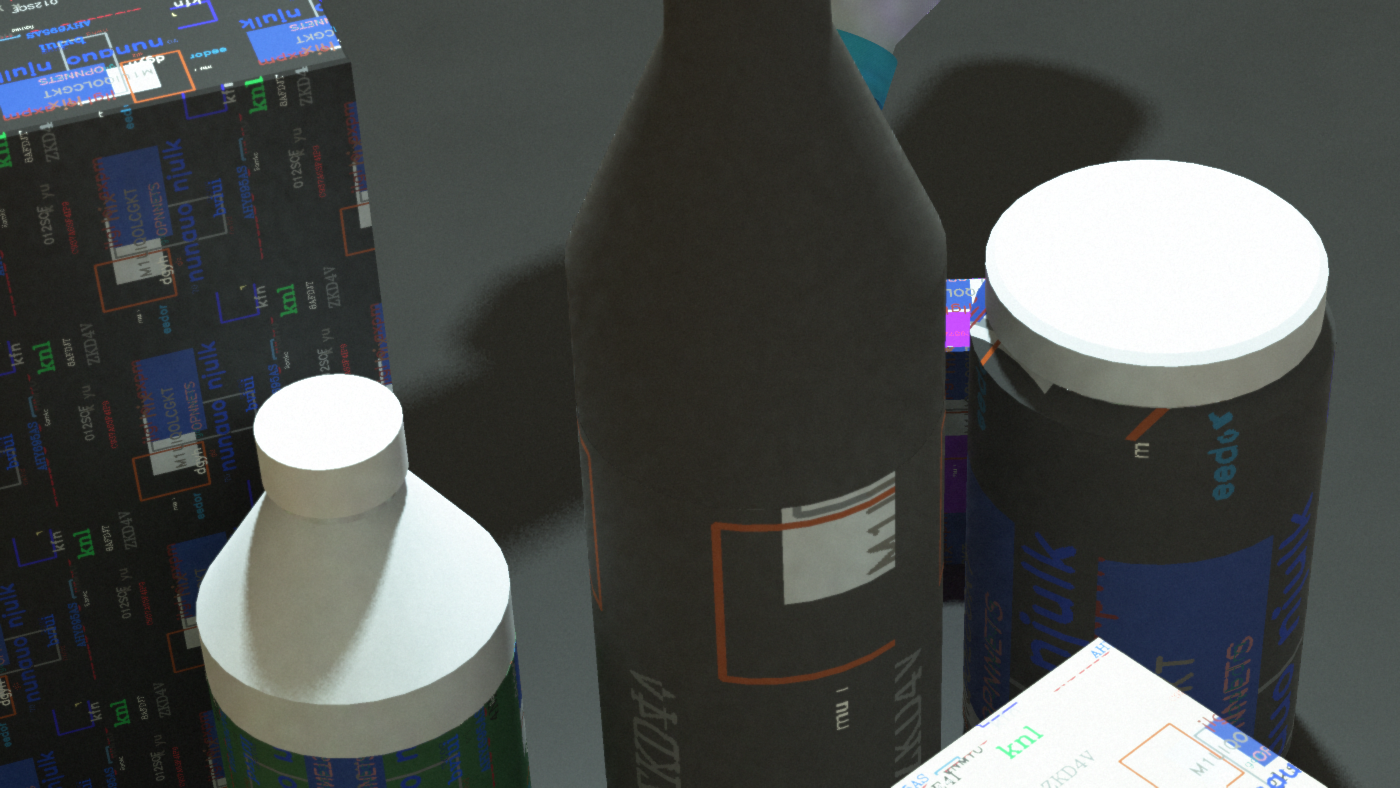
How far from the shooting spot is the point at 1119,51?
3.355 feet

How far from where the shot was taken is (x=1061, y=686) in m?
0.635

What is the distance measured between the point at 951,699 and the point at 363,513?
0.207 metres

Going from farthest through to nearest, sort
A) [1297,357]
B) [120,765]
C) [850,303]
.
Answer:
[120,765], [1297,357], [850,303]

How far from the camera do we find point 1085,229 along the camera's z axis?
0.705 metres

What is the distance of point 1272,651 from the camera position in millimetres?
734

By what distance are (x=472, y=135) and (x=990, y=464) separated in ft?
1.086

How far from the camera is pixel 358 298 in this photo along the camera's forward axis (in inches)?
27.20

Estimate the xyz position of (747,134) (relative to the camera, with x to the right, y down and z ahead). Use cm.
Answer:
(0.9, -4.8, 59.6)

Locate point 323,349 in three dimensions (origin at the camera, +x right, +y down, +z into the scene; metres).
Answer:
(-0.082, -0.010, 0.696)

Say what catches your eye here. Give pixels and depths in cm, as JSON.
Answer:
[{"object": "jar", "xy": [1147, 438], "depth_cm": 67.9}]

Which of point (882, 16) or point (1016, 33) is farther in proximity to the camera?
point (1016, 33)

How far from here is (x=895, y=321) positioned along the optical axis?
2.019ft

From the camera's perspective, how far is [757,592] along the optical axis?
645 mm

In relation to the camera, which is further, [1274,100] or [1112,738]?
[1274,100]

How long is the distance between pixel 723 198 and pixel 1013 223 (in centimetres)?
12.6

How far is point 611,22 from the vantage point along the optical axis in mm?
1047

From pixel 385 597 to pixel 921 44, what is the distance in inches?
16.94
